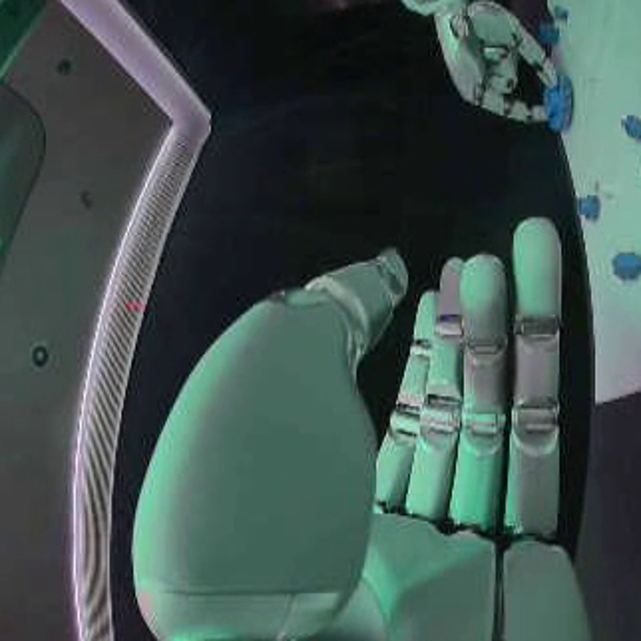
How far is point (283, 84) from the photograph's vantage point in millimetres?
1241

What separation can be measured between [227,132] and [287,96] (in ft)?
1.444

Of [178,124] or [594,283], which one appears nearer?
[594,283]

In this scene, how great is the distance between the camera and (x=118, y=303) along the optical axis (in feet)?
3.858

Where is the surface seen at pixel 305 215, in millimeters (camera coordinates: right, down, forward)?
(-53, -280, 889)

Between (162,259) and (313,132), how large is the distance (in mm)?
968

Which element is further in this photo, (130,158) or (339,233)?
(130,158)

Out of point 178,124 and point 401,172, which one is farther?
point 178,124

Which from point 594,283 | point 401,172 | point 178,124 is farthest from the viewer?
point 178,124

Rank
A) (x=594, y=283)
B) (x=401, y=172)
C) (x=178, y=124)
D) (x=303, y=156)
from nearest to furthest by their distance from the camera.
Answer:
1. (x=594, y=283)
2. (x=401, y=172)
3. (x=303, y=156)
4. (x=178, y=124)

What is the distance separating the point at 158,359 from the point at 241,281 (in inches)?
20.91

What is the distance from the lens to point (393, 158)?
29.88 inches

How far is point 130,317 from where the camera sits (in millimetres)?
1206

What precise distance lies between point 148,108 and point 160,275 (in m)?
0.894

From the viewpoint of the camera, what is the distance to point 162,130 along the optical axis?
1.466 meters

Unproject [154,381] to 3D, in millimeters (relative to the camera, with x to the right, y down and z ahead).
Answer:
(-749, 199, 1082)

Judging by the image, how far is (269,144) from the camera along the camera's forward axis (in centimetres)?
112.7

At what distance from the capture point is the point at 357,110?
0.900 meters

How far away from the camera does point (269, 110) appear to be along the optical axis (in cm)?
123.0

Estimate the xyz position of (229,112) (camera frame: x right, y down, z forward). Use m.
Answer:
(-0.586, -1.049, 1.497)

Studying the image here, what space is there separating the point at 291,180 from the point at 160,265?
2.863 feet

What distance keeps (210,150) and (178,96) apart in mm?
489

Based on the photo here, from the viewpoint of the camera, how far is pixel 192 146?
63.43 inches
